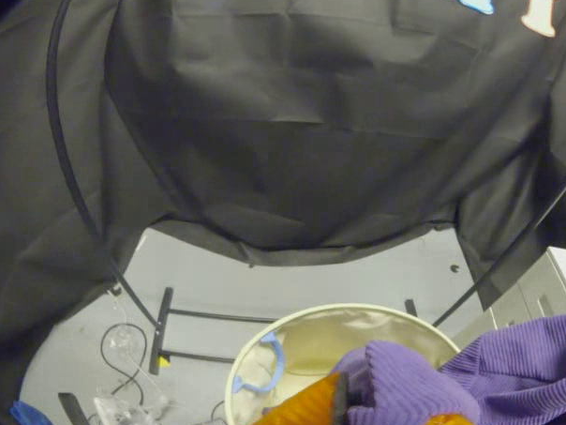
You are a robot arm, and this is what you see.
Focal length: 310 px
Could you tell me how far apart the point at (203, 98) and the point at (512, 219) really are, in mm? 1342
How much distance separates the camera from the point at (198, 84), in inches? 30.7
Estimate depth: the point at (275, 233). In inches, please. 39.3
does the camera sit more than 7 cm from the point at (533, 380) Yes.
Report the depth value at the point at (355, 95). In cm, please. 77.5
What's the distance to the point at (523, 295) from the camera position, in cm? 50.9
